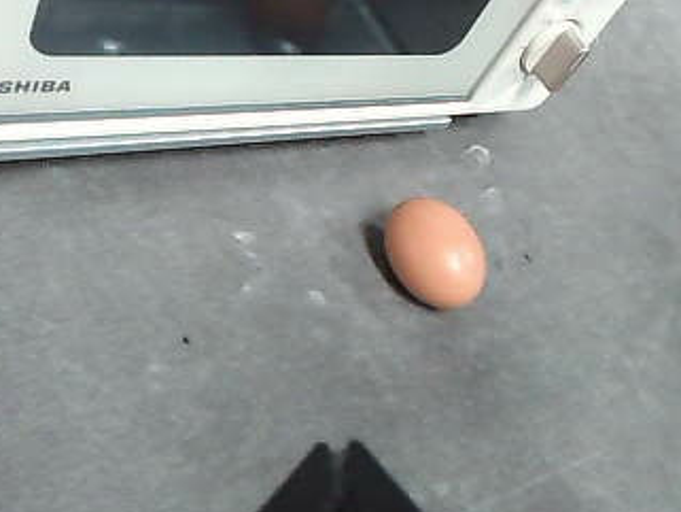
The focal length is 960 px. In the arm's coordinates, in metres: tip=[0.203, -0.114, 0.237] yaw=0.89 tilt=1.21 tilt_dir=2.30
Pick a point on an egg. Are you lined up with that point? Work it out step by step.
Egg: at (435, 251)
Where the gripper would land if lowered vertically: below the image
Gap right in the image ≈ 0.121 m
Gap up in the image ≈ 0.262 m
Image right, in the arm's axes = (cos(yaw), sin(yaw)) = (cos(0.89), sin(0.89)) = (0.629, 0.777)
Image up, in the arm's axes = (-sin(yaw), cos(yaw)) = (-0.777, 0.629)
Move = gap right × image right + gap up × image up = 0.121 × (0.629, 0.777) + 0.262 × (-0.777, 0.629) = (-0.127, 0.259) m
Goal = tip + move = (0.203, -0.114) + (-0.127, 0.259) = (0.076, 0.145) m
Length of the move = √((-0.127)² + 0.259²) = 0.288 m
Lined up (within 0.02 m)? 0.288 ≥ 0.02, so no
